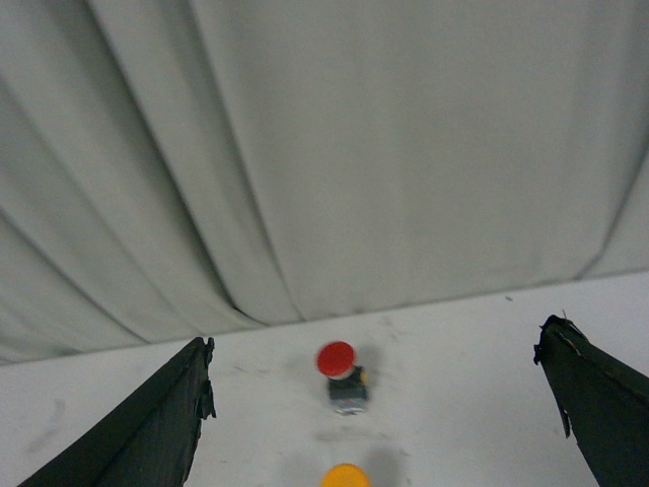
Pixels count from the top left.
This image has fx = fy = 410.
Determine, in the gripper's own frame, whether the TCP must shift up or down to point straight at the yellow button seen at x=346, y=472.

down

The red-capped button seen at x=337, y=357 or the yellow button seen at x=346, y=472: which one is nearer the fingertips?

yellow button

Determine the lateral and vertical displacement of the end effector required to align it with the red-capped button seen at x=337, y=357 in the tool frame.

0.002 m to the right, 0.202 m down

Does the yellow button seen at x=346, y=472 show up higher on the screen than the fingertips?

no

